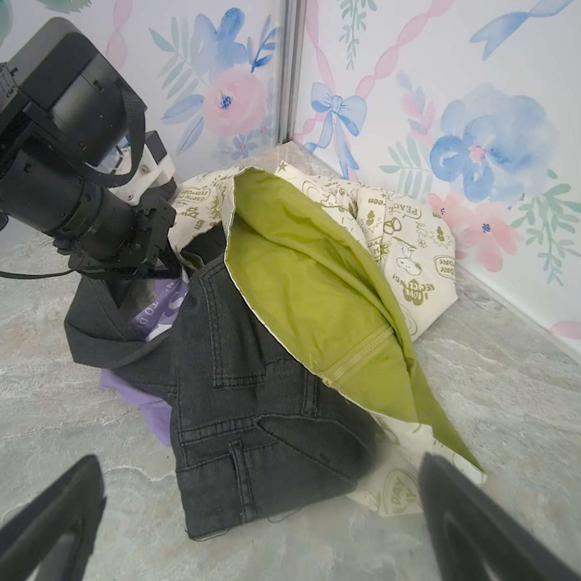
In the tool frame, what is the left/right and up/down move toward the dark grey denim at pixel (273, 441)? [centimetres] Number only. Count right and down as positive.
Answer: [+1.2, +17.5]
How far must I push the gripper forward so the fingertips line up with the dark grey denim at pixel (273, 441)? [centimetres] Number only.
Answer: 15.3
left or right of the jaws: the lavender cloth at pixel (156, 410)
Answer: left
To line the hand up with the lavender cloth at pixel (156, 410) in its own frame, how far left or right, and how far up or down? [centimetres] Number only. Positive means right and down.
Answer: [-10.8, +18.3]
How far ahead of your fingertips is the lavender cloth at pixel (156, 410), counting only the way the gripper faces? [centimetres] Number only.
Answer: 19.7
